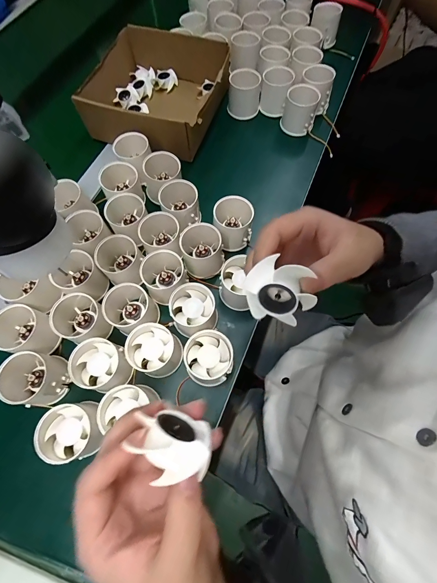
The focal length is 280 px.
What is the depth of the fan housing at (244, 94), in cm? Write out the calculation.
Edges: (246, 68), (242, 120)
True span ~ 9.0 cm
Span in pixels = sqrt((246 - 242)**2 + (120 - 68)**2) = 52 px
Depth = focal length * true span / span in pixels = 280 * 9.0 / 52 = 48.5 cm
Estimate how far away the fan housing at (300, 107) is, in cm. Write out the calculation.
Edges: (306, 83), (291, 136)
True span ~ 9.0 cm
Span in pixels = sqrt((306 - 291)**2 + (136 - 83)**2) = 55 px
Depth = focal length * true span / span in pixels = 280 * 9.0 / 55 = 45.8 cm
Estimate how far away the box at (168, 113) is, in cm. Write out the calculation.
Edges: (77, 89), (212, 121)
True span ~ 23.0 cm
Span in pixels = sqrt((212 - 77)**2 + (121 - 89)**2) = 139 px
Depth = focal length * true span / span in pixels = 280 * 23.0 / 139 = 46.3 cm
